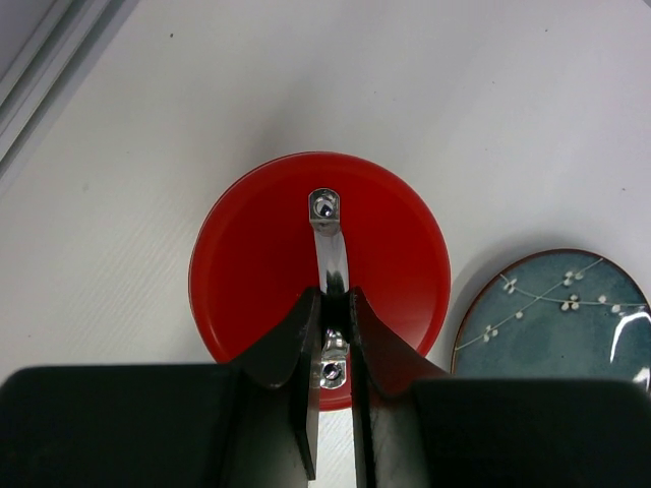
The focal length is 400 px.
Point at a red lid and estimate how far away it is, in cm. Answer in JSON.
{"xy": [254, 258], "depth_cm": 16.0}
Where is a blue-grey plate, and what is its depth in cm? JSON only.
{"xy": [561, 314], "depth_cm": 37.4}
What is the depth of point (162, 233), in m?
0.316
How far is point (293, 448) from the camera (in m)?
0.067
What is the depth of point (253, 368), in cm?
7.6
